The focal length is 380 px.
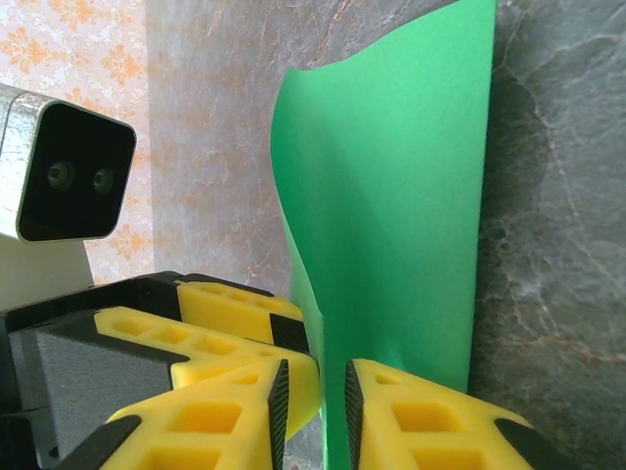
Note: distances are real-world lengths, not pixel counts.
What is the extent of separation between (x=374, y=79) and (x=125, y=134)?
93 millimetres

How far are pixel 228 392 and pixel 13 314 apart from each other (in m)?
0.071

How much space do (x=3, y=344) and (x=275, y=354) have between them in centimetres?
7.0

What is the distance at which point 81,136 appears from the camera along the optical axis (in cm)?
12.0

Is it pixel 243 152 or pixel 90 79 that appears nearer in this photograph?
pixel 243 152

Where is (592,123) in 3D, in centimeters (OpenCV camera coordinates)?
(4.5, -1.7, 6.1)

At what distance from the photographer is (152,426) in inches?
2.40

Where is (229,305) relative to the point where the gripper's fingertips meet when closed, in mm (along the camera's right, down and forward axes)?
(-32, -8, 47)

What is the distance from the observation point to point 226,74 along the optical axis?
227mm

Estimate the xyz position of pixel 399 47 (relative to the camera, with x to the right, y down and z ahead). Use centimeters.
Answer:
(2.0, -4.4, 9.0)

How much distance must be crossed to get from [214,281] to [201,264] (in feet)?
0.519

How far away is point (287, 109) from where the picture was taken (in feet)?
0.437

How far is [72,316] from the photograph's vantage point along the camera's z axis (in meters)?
0.103

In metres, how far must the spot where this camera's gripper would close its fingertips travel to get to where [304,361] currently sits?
0.011

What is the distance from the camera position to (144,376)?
8.6 centimetres

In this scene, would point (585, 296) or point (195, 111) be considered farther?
point (195, 111)

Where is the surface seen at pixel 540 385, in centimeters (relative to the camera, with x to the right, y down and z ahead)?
(4.2, 2.9, 7.1)

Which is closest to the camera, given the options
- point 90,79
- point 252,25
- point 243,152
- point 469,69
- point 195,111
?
point 469,69

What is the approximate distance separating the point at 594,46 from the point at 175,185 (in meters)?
0.391

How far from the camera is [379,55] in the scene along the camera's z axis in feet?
0.316

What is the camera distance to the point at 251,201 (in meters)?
0.199

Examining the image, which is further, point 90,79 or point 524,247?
point 90,79

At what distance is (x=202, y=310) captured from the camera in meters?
0.143

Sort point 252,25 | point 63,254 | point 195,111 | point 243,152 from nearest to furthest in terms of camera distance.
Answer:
point 63,254 < point 252,25 < point 243,152 < point 195,111

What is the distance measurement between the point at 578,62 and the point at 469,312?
0.050 m

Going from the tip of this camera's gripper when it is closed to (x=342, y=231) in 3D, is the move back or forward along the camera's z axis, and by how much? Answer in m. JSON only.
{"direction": "forward", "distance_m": 0.019}

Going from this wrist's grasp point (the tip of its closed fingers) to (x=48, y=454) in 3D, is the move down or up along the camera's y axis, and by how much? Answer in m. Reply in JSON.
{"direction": "down", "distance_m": 0.021}
